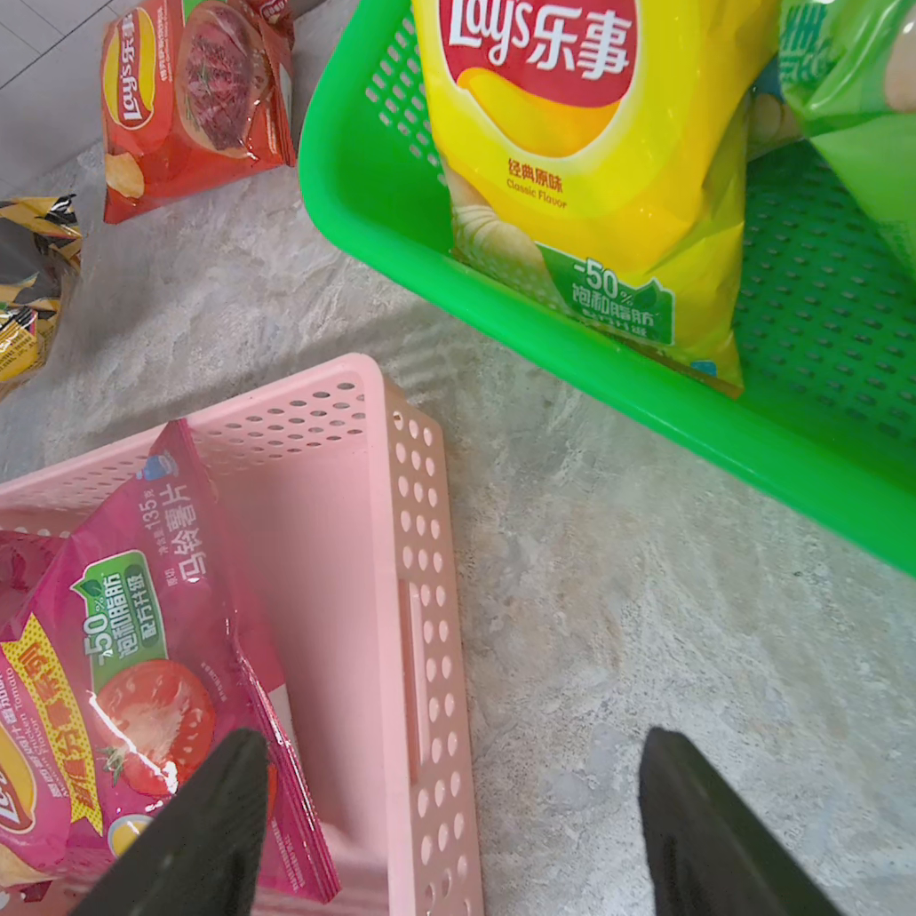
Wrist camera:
Operator: The green basket at (913,455), left of the hand or right of it? Return JSON.
Robot: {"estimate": "right"}
Operator: Q: in the tool frame, how should the end effector translate to align with the orange-red bag at (196,51)? Measure in inches. Return JSON. Positive means right and up.
Robot: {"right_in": -7.0, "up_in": 4.3}
Operator: What lateral offset do the fingertips have to make up to be aligned with the magenta bag at (131,662)? Measure in inches. Return JSON. Positive means right.
Robot: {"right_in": -5.9}
Operator: What depth would a depth sensor at the camera report for the pink basket at (321,451)? Measure in inches. Return JSON.
Robot: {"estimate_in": 13.9}
Operator: What forward distance along the approach axis separates the fingertips from the orange-red bag at (196,51)? Measure in inches. Return JSON.
Robot: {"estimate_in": 15.7}
